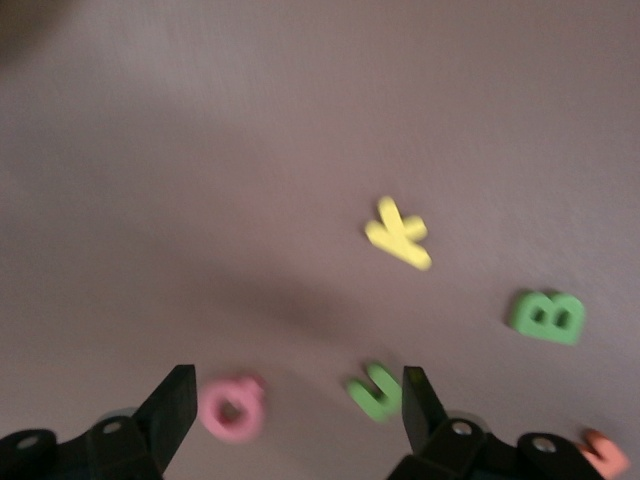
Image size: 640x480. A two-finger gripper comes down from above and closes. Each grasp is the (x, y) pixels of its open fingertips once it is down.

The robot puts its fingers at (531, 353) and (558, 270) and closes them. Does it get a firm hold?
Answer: Yes

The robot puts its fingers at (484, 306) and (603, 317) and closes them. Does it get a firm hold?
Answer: Yes

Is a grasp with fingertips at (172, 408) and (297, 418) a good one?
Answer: Yes

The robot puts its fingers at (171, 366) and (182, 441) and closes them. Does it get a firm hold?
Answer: No

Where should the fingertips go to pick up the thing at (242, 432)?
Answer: [[233, 351], [239, 455]]

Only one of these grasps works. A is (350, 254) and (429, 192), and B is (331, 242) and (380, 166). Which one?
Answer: A

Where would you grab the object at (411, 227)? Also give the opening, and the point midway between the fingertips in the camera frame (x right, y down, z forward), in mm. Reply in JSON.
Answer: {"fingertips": [[379, 270], [424, 198]], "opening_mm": 43, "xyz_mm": [40, -5, 196]}

